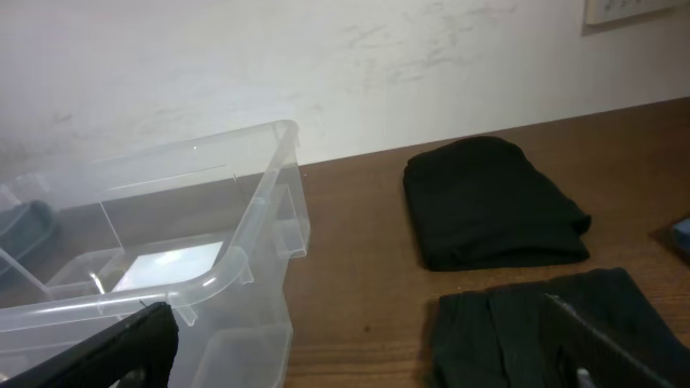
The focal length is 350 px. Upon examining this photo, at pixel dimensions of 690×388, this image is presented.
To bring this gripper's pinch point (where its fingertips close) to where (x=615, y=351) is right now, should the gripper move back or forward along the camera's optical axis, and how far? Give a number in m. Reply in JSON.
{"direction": "back", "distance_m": 0.028}

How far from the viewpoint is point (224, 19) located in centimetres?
53.2

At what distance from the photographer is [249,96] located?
1.930ft

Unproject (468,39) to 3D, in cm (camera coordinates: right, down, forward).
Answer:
(19.2, -23.3, 52.8)

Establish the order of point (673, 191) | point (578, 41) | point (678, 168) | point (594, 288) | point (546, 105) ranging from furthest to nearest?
point (546, 105)
point (578, 41)
point (678, 168)
point (673, 191)
point (594, 288)

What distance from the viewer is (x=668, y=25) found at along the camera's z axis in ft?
1.66

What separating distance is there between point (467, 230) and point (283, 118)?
38.3 centimetres

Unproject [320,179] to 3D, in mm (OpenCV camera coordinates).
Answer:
(-35, -22, 575)

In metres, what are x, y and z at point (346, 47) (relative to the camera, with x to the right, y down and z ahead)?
(0.007, -0.225, 0.543)

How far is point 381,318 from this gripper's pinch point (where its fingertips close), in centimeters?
22.9

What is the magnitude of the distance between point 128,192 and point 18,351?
25.6 cm

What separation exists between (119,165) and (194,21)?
0.834 ft

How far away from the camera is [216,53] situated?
21.92 inches

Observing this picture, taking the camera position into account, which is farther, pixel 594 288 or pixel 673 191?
pixel 673 191

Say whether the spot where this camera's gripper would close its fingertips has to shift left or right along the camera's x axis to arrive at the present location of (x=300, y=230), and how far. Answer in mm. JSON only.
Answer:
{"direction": "left", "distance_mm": 46}

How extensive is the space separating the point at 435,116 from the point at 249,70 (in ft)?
1.04

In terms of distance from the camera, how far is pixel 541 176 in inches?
15.18

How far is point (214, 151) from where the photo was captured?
1.400 feet

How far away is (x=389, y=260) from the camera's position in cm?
37.0

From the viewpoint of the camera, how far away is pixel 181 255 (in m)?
0.46

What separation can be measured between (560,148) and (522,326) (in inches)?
13.85

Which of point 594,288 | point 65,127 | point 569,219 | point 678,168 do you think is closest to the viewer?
point 594,288

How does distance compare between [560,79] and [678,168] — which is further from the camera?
[560,79]

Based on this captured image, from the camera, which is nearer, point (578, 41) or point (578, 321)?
point (578, 321)

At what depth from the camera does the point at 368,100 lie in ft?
1.91

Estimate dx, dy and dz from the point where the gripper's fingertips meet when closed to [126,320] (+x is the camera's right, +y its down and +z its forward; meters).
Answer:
(-0.049, -0.006, -0.016)

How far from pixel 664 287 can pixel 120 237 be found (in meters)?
0.62
